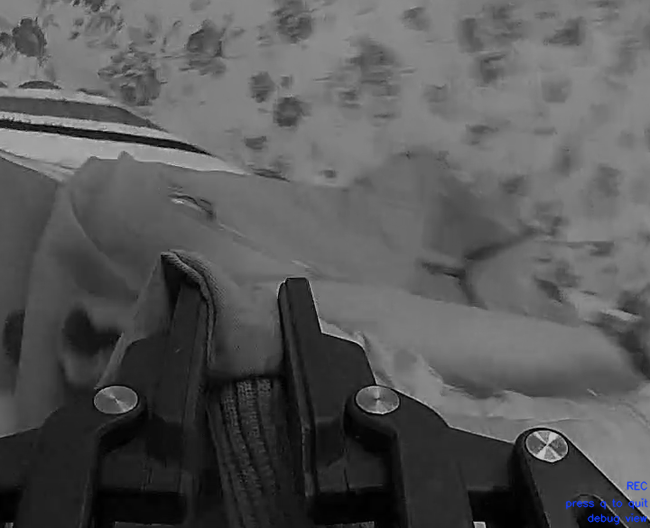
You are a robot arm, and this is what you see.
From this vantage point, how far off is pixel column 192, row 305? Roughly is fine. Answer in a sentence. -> From the lens, pixel column 192, row 305 is about 11cm away.
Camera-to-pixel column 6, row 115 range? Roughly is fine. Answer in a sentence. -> The camera is separated from pixel column 6, row 115 by 28cm.
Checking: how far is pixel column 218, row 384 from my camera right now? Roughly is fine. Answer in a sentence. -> The camera depth at pixel column 218, row 384 is 11cm.
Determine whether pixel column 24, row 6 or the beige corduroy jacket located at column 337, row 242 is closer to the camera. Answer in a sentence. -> In the depth comparison of pixel column 24, row 6 and the beige corduroy jacket located at column 337, row 242, the closer one is pixel column 24, row 6.
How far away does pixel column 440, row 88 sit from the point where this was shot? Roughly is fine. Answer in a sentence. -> The estimated depth of pixel column 440, row 88 from the camera is 37cm.
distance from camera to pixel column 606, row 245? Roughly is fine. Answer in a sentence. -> Relative to the camera, pixel column 606, row 245 sits at a depth of 50cm.
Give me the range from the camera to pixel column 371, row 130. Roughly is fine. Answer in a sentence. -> In camera coordinates, pixel column 371, row 130 has a depth of 37cm.
